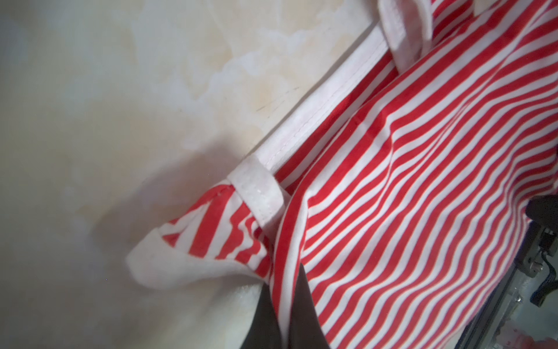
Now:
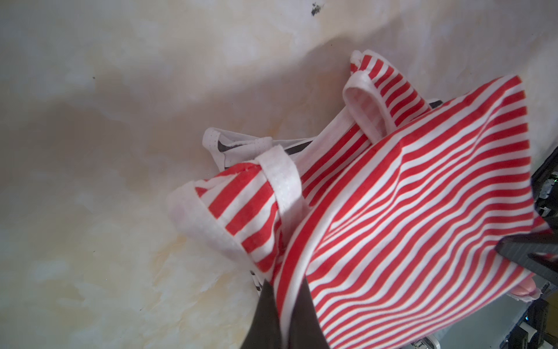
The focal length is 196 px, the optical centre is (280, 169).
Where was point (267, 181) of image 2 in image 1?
moved
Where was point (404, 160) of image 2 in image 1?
moved
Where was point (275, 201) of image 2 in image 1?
moved
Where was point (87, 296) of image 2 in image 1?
out of view
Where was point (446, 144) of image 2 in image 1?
moved
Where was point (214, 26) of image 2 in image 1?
out of view
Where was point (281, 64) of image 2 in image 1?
out of view
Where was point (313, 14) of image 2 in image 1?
out of view
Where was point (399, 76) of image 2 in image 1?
out of view
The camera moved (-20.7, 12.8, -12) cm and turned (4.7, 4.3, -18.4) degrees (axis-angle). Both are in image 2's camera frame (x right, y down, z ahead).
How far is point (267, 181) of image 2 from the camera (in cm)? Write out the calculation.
In image 1: it moved, so can't triangulate
Estimated depth ≈ 8.1 cm
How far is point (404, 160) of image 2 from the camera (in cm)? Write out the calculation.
In image 1: it moved, so can't triangulate
Estimated depth ≈ 10.8 cm
